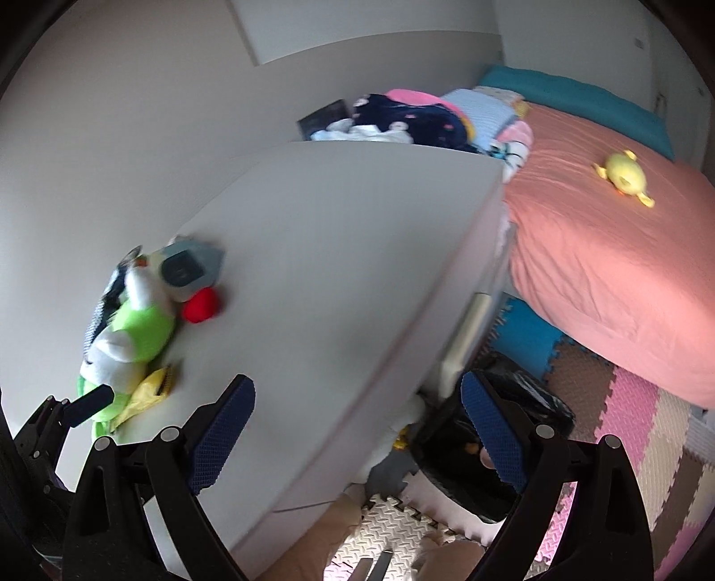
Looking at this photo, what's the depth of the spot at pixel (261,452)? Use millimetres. Roughly 176 mm.
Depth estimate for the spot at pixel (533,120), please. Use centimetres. 92.9 cm or so.
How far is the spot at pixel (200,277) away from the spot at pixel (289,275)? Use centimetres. Close to 12.2 cm.
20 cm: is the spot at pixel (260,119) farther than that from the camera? Yes.
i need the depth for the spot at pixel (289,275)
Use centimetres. Approximately 27.8 cm.
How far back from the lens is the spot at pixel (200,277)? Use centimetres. Roughly 29.3 cm.
